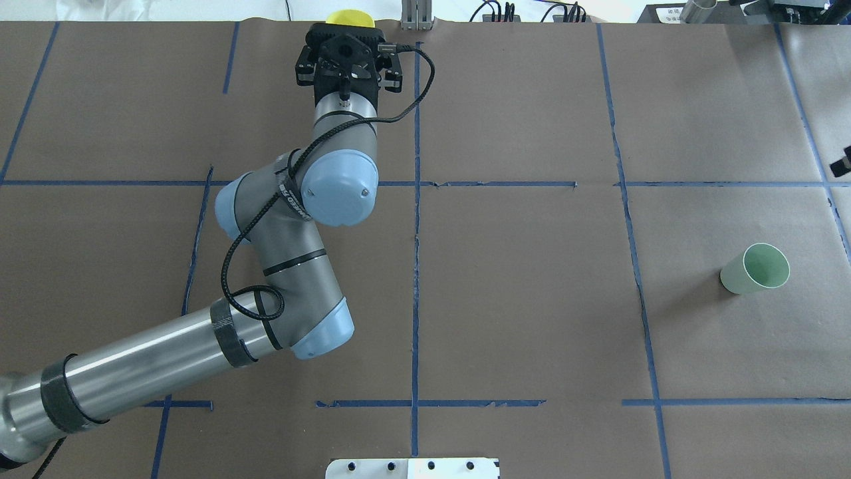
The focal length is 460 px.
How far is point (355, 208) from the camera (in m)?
0.48
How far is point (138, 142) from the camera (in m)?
0.93
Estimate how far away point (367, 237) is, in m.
0.85
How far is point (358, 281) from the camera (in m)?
0.83
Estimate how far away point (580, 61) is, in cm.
100.3
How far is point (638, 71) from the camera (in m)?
0.99
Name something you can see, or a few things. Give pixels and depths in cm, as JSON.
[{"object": "aluminium frame post", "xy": [417, 15], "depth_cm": 99.3}, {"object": "silver metal cup", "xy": [691, 13], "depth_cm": 107.9}]
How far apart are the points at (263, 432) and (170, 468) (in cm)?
14.6
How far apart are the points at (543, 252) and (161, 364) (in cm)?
62.2
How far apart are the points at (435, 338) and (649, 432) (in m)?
0.37
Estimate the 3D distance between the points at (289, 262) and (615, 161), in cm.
68.5
